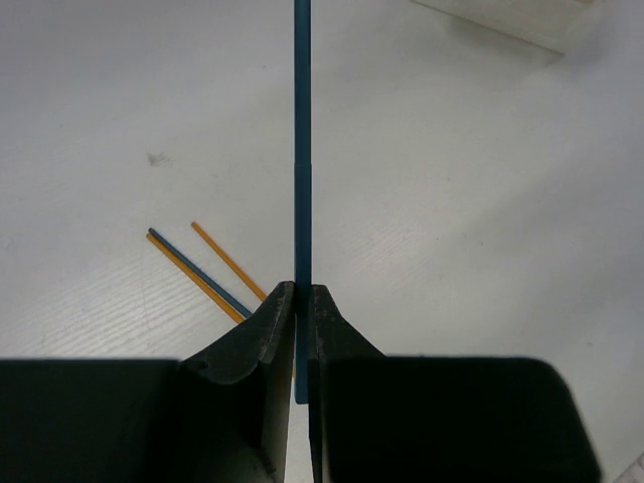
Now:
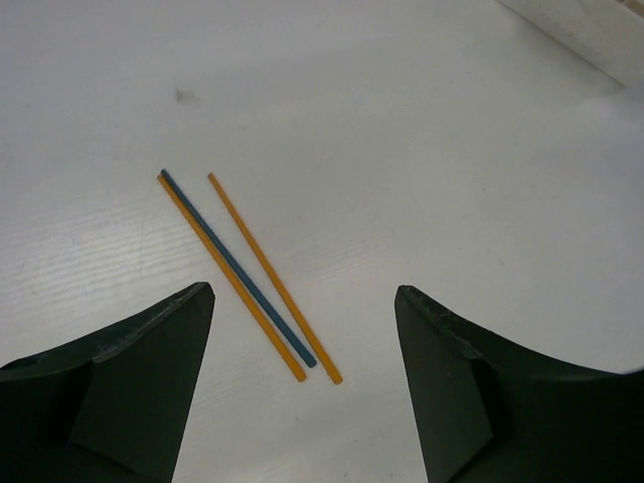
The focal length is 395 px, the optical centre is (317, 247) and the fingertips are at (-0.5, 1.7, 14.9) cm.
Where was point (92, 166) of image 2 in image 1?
[87, 239]
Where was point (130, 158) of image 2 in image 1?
[119, 225]
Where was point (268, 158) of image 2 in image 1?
[242, 196]
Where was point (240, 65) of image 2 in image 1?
[202, 120]
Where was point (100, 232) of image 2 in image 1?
[105, 297]
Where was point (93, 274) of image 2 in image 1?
[106, 335]
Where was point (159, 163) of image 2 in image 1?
[146, 223]
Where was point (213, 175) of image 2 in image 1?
[196, 223]
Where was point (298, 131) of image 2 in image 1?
[265, 166]
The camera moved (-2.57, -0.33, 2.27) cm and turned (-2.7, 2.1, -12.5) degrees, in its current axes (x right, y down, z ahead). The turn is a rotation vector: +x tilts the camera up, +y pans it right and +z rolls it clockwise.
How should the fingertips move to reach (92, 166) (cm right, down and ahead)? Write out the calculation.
Match in image 1: (87, 239)
Lens distortion: small
With the camera's turn undone = (87, 239) rotated by (2.7, -2.1, 12.5) degrees = (76, 167)
Shift in x = 76 - 92 = -16 px
Pixels from centre = 76 - 317 = -241 px
Depth = (focal length * move right - pixels from centre * move ahead) / shift = (395 * (-2.57) - (-241) * 2.27) / (-16) = (-1015.15 - (-547.07)) / (-16) = -468.08 / (-16) = 29.3 cm
Right of the camera ≈ -17.0 cm
Down from the camera ≈ -6.1 cm
From the fingertips = (right, down, depth) - fingertips = (-17.0, -6.1, 29.3) - (-0.5, 1.7, 14.9) = (-16.5, -7.8, 14.4) cm
Is that point where the fingertips would close? no
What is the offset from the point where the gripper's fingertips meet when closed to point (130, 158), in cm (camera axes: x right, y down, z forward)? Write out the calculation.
Match in image 1: (119, 225)
Lens distortion: small
With the camera's turn undone = (119, 225) rotated by (2.7, -2.1, 12.5) degrees = (111, 161)
Shift in x = 111 - 130 = -19 px
Pixels from centre = 111 - 317 = -206 px
Depth = (focal length * move right - pixels from centre * move ahead) / shift = (395 * (-2.57) - (-206) * 2.27) / (-19) = (-1015.15 - (-467.62)) / (-19) = -547.53 / (-19) = 28.8 cm
Right of the camera ≈ -13.9 cm
Down from the camera ≈ -6.5 cm
From the fingertips = (right, down, depth) - fingertips = (-13.9, -6.5, 28.8) - (-0.5, 1.7, 14.9) = (-13.4, -8.2, 13.9) cm
Is that point where the fingertips would close? no
